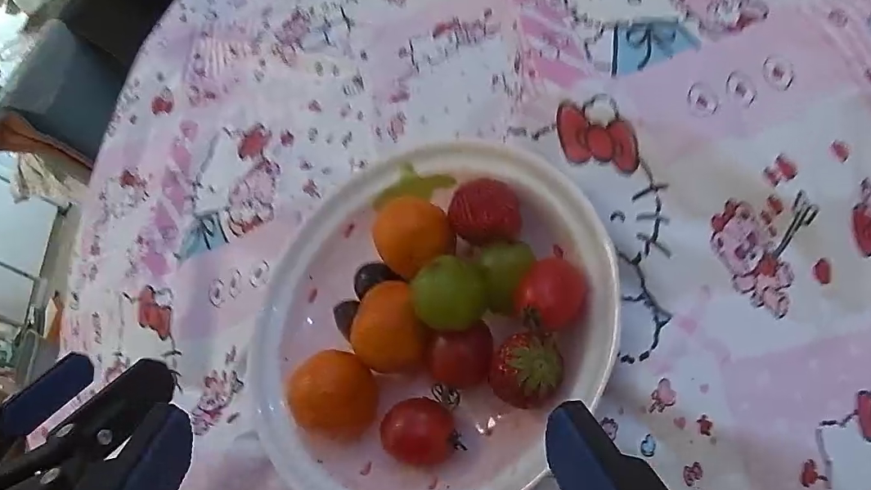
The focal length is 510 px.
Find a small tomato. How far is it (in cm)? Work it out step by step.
Pixel: (418, 430)
Edge pixels: (379, 433), (454, 433)
Size in the image = 454 - 379 = 75 px
Real size ~ 3.4 cm
Depth = focal length * real size / size in the image = 510 * 3.4 / 75 = 23.1 cm
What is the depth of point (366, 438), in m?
0.25
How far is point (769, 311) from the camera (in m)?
0.15
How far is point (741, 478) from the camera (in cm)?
12.9
